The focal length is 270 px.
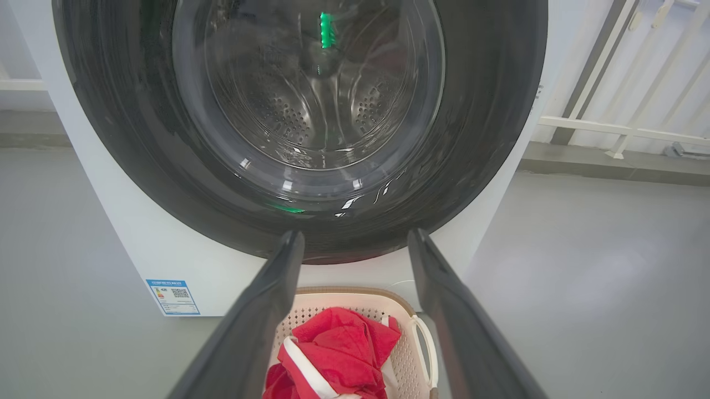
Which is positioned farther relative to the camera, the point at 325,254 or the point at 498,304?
the point at 498,304

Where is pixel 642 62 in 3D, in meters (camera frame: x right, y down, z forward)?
(1.219, -0.634, 1.063)

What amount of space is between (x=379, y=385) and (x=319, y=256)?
219 millimetres

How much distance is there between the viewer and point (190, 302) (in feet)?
1.65

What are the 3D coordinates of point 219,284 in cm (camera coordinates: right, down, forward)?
(-24.6, 13.2, 48.3)

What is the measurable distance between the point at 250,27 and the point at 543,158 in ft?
4.94

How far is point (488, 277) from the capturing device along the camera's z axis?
2.603 feet

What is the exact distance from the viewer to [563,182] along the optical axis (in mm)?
1413

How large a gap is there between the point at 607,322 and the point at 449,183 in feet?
2.52

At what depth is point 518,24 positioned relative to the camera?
0.27m

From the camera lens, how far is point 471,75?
1.062 feet

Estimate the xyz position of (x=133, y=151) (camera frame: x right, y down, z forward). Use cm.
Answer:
(-24.7, -6.7, 29.2)

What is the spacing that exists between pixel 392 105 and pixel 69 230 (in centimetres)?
83.2

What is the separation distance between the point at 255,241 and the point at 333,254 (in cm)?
12.3

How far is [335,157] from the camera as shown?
42.7cm

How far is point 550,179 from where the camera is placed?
4.648 ft

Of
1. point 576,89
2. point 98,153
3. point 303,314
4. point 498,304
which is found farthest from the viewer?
point 576,89

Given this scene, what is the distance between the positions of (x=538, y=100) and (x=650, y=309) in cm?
96.0

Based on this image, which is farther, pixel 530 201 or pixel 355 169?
pixel 530 201

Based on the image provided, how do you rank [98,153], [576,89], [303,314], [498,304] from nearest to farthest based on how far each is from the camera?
1. [98,153]
2. [303,314]
3. [498,304]
4. [576,89]

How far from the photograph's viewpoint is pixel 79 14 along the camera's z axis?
0.727 feet

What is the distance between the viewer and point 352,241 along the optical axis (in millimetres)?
434

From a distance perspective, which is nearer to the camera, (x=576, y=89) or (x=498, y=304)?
(x=498, y=304)
